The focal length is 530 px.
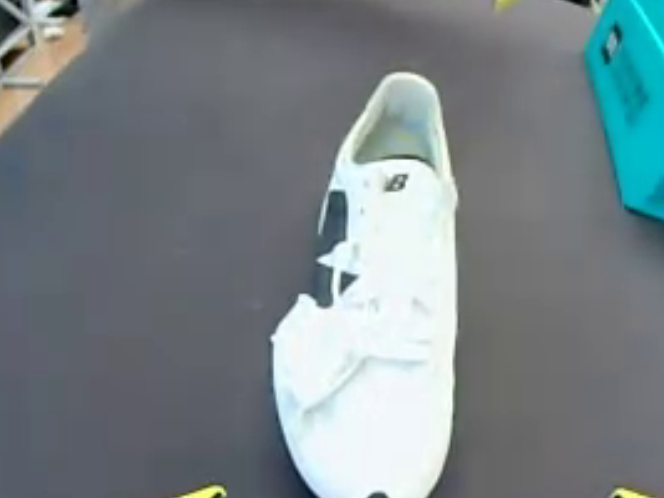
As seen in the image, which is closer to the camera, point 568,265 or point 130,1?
point 568,265

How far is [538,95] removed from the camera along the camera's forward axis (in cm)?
59.0

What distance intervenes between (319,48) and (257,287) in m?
0.35

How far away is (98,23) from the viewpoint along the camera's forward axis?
0.96m

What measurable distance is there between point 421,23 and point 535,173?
0.31 m

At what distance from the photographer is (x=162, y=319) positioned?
351 millimetres

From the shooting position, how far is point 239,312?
14.17 inches

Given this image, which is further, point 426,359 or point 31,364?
point 31,364

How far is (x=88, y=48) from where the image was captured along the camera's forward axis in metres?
0.57

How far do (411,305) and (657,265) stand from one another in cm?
30.8

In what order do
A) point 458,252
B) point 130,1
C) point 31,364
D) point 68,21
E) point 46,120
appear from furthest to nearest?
point 68,21 > point 130,1 > point 46,120 > point 458,252 > point 31,364

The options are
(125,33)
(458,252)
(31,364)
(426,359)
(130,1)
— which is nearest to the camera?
(426,359)

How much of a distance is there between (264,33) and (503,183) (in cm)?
34.7

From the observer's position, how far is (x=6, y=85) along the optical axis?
176.6 cm

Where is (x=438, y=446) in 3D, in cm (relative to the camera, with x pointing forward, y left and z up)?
(25.7, -5.5, -10.4)

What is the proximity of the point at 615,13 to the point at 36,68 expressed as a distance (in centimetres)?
209.0

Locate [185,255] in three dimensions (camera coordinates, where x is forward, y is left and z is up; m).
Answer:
(0.387, 0.111, -0.003)

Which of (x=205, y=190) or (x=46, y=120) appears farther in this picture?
(x=46, y=120)

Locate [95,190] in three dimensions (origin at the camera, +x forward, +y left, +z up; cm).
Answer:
(42.2, 20.6, 5.4)

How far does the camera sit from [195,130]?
480 millimetres

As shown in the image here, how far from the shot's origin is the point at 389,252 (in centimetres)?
29.0

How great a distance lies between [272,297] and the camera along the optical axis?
371 millimetres

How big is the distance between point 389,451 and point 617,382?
0.705 ft
